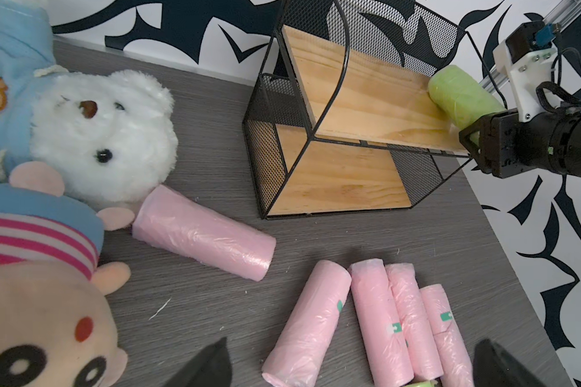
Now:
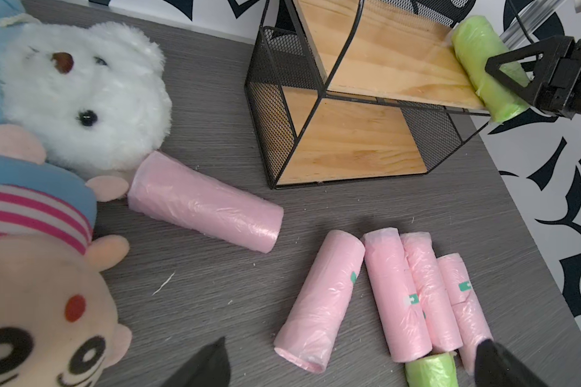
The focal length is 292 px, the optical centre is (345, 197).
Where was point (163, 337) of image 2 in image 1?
[156, 361]
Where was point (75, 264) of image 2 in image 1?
[85, 288]
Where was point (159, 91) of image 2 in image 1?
[168, 131]
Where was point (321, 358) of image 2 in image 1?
[307, 383]
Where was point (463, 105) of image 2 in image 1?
[441, 148]
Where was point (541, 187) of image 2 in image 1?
[521, 222]
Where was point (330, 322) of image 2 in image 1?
[316, 348]
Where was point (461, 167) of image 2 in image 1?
[444, 201]
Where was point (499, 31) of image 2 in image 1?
[479, 78]
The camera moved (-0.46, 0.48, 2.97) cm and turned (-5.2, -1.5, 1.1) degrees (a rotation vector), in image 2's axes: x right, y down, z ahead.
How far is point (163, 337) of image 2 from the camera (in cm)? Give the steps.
In image 1: (156, 361)
Lens distortion: small, but non-square pixels can throw off triangulation
Depth ≈ 25.4 cm
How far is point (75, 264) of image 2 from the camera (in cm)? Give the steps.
In image 1: (85, 288)
Lens distortion: small
With the camera's turn undone = (85, 288) rotated by (5.2, 1.5, -1.1) degrees = (106, 263)
Shift in x = 106 − 75 = 31 px
Pixels from centre = 106 − 345 = -239 px
Depth = (focal length × move right − pixels from centre × move ahead) / shift = (292 × (-0.46) − (-239) × 2.97) / 31 = (-134.32 − (-709.83)) / 31 = 575.51 / 31 = 18.6 cm
